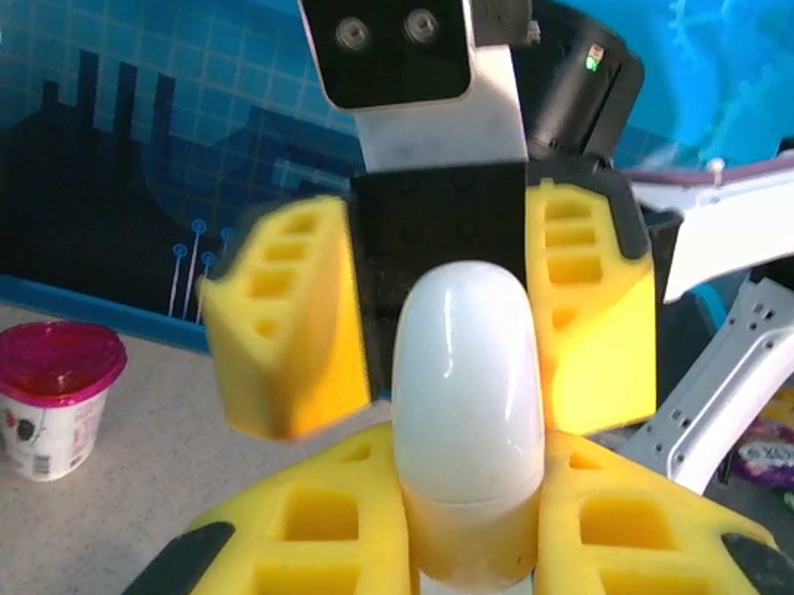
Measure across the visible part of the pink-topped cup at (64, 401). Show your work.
Actual span: about 12.9 cm
Endpoints: (64, 321), (64, 475)
Apparent span = 475 - 321 = 154 px
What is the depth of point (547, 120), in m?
0.226
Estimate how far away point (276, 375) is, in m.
0.098
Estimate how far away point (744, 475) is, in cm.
78.2
